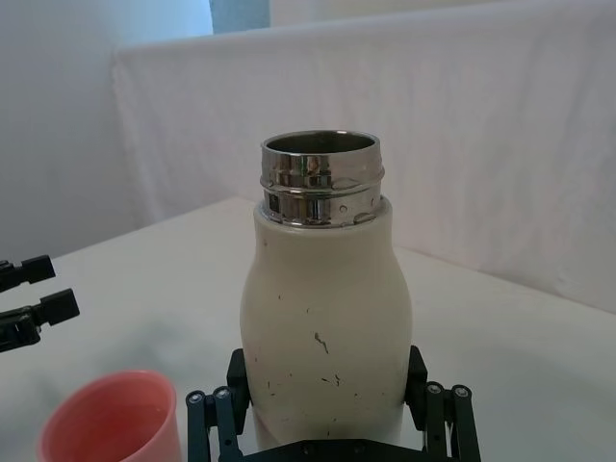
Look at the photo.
The depth at the point at (528, 368) is 331 millimeters.
The photo places the point at (83, 413) at a depth of 218 millimeters.
From the lens, the point at (19, 69) is about 749 millimeters away.
Along the camera's viewing axis, the point at (478, 383) is 318 millimeters out.
Measured in 3D, the distance from the point at (528, 368) to the point at (496, 31) is 322 millimeters.
